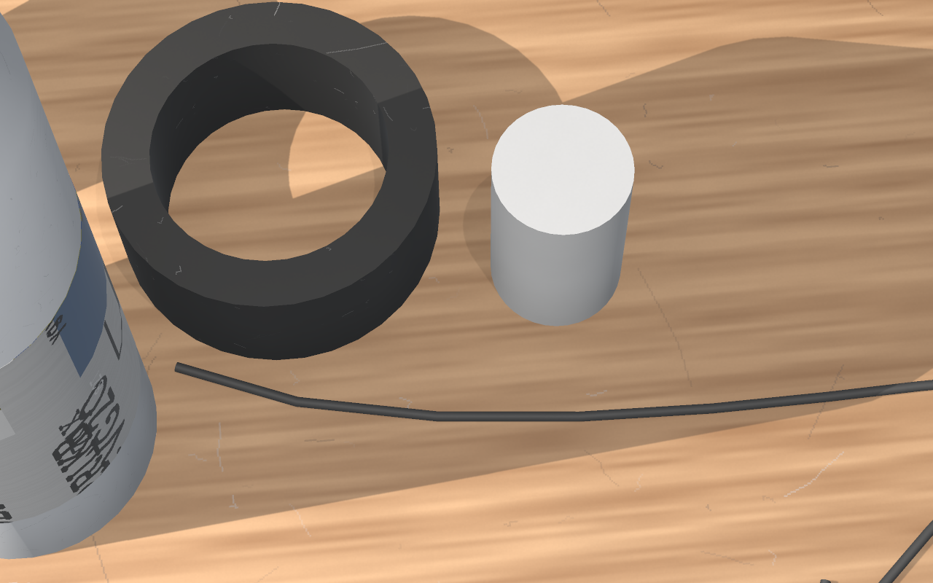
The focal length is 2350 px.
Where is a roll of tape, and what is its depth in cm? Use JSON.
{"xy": [233, 86], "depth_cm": 78.1}
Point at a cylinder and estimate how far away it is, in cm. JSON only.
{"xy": [559, 213], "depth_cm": 70.6}
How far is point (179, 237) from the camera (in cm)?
73.5
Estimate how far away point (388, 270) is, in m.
0.741
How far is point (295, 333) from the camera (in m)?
0.749
